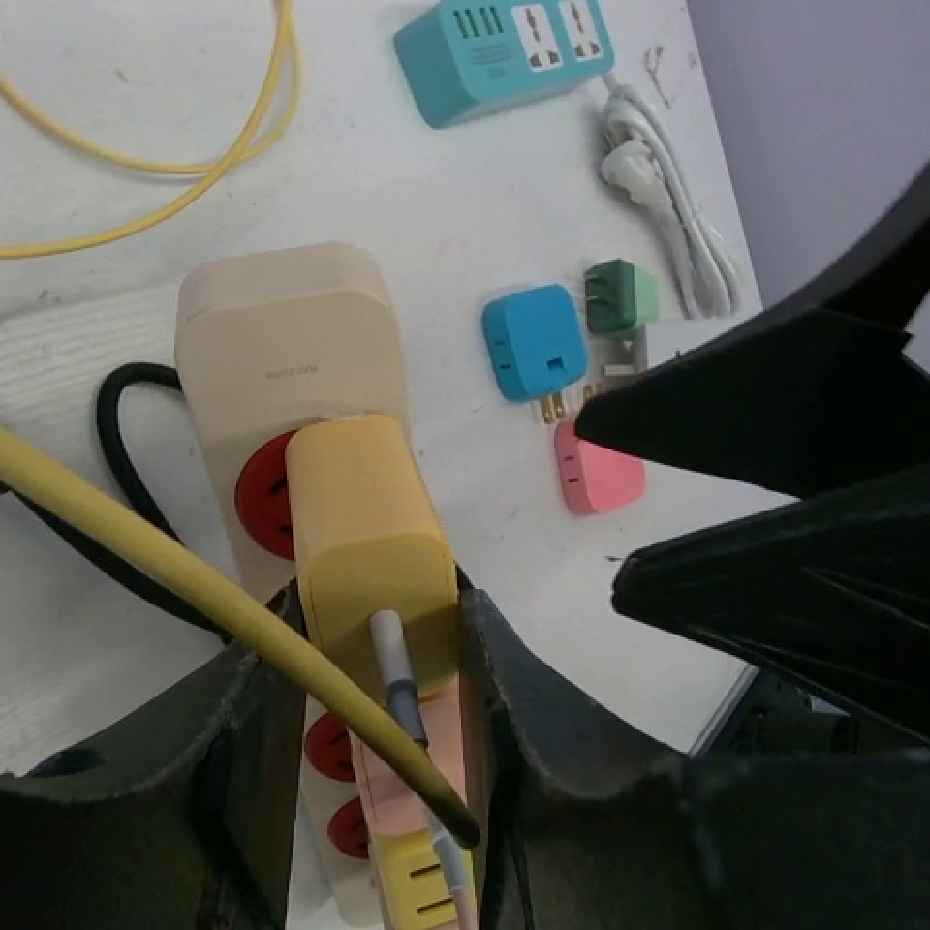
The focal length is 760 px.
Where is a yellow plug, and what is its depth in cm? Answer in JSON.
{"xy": [372, 551], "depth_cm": 12.7}
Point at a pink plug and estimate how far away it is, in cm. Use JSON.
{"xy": [601, 479], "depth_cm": 43.1}
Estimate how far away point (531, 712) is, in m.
0.084
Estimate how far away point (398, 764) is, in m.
0.108
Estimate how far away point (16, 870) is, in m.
0.039
